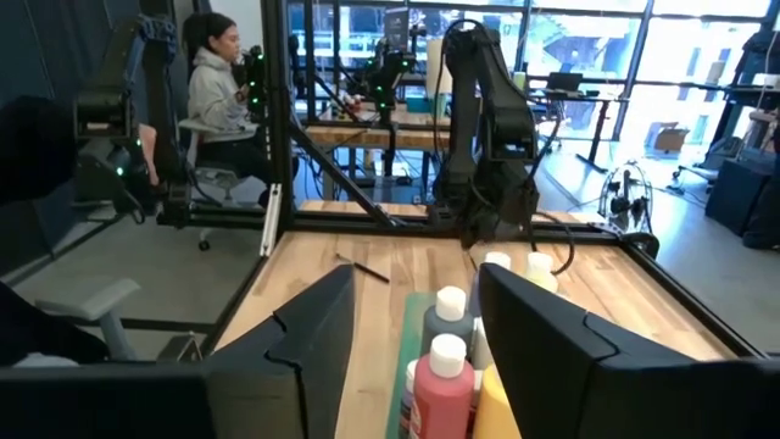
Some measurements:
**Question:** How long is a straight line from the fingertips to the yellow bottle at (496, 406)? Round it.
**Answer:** Around 24 cm.

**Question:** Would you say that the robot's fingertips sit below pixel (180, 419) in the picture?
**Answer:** No.

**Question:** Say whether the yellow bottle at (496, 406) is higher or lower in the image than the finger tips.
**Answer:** Lower.

